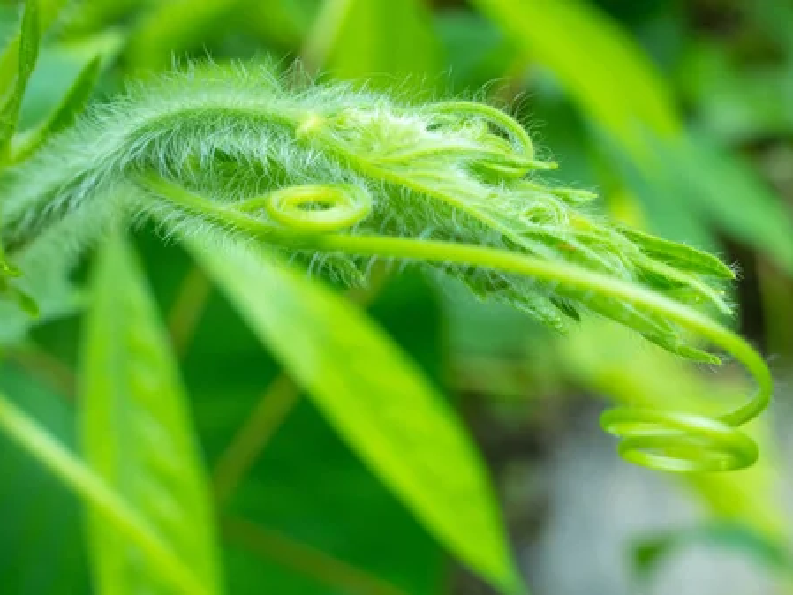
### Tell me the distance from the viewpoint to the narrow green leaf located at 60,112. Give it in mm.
143

